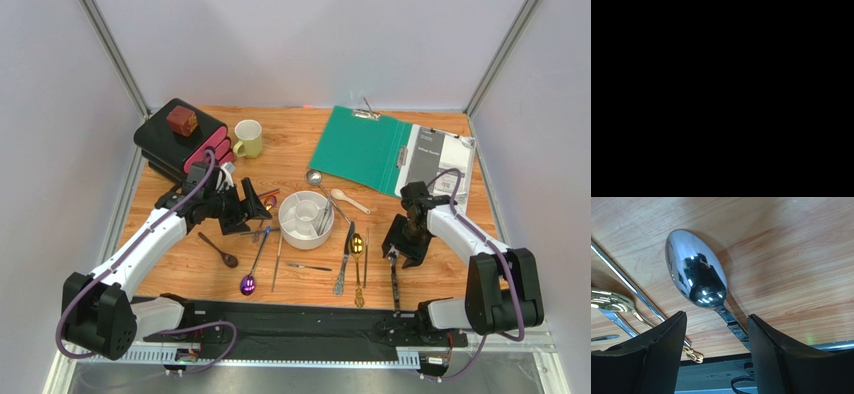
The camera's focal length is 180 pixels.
Query: Based on this wrist cam shot, is the silver spoon at column 697, row 275 left of where the TCP is now? (Y/N)
Result: Y
Query: how far forward along the gripper's pointing direction is the silver spoon at column 697, row 275 relative to the finger tips
Roughly is fine.
Result: roughly 7 mm
